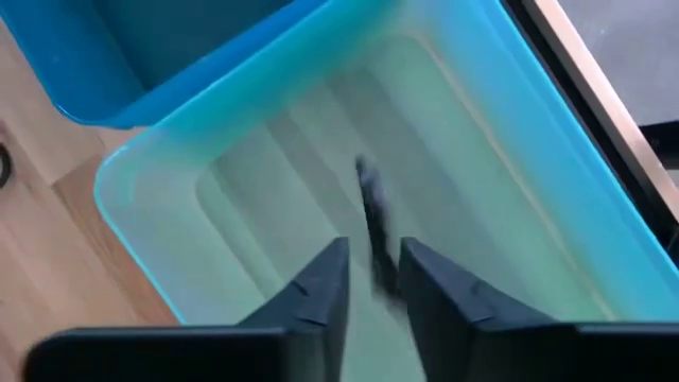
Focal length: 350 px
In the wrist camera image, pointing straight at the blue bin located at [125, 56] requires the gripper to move up.
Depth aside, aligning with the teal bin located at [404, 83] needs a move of 2.4 centimetres to the right and 4.5 centimetres up.
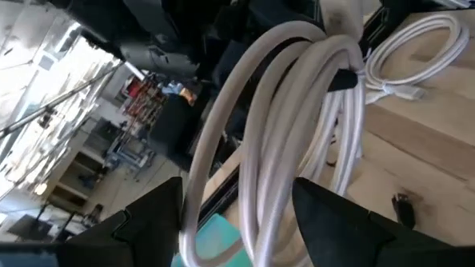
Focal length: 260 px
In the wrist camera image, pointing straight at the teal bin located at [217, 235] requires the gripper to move down.
